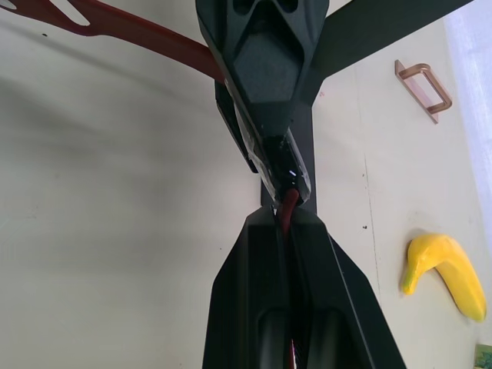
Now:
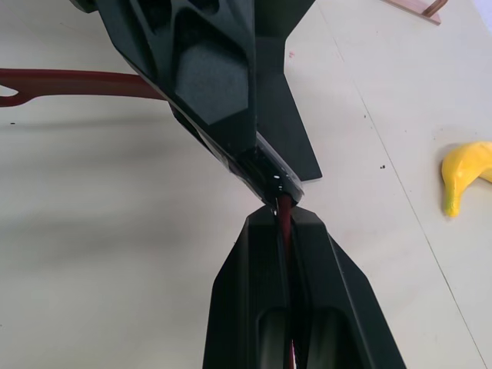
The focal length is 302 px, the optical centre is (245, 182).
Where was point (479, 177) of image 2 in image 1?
[435, 268]
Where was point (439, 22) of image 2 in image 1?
[437, 122]
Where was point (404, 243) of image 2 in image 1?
hidden
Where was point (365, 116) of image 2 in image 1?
[363, 175]
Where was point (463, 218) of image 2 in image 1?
[413, 299]
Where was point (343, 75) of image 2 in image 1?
[356, 132]
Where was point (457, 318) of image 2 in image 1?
out of view
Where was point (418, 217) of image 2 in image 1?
[379, 284]
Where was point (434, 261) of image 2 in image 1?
hidden
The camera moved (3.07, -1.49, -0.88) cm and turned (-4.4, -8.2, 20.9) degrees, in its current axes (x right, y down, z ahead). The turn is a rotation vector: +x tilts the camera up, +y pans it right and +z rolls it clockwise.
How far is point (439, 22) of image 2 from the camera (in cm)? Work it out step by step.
Match in image 1: (437, 122)
Lens distortion: small
With the camera's turn undone = (437, 122) rotated by (4.4, 8.2, -20.9) degrees = (465, 8)
Disparity in x = 465 − 439 = 26 px
Pixels from centre = 465 − 245 = 220 px
Depth = (focal length × move right − pixels from centre × move ahead) ÷ disparity = (302 × 3.07 − 220 × (-0.88)) ÷ 26 = (927.14 − (-193.6)) ÷ 26 = 1120.74 ÷ 26 = 43.1 cm
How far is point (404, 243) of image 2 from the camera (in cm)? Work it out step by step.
Match in image 1: hidden, so can't triangulate
Depth by eye ≈ 26.5 cm
